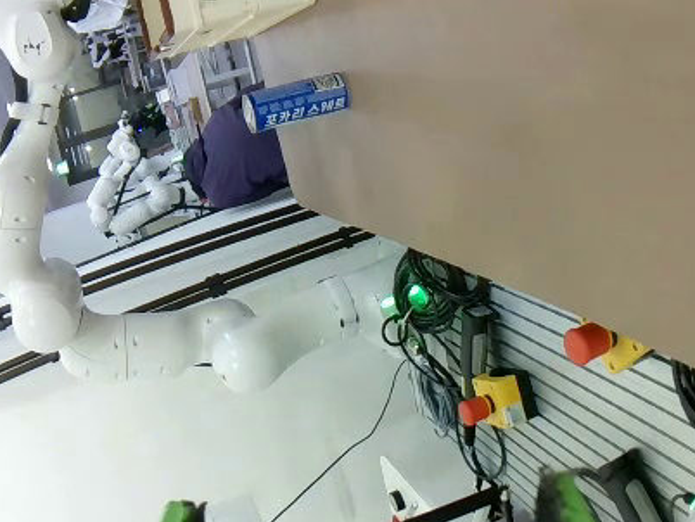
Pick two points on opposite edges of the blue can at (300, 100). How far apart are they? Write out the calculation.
Physical size ≈ 14.0 cm
Endpoints: (243, 115), (347, 88)
Size in the image = √((347 - 243)² + (115 - 88)²) = 107 px
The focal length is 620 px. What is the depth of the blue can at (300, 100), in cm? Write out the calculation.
Depth = focal length × physical size / size in the image = 620 × 14.0 / 107 = 81.1 cm
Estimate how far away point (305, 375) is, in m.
1.852
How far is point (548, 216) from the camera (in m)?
0.494
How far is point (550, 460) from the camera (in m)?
0.900
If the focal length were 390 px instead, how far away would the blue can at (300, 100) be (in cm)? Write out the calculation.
Depth = focal length × physical size / size in the image = 390 × 14.0 / 107 = 51.0 cm
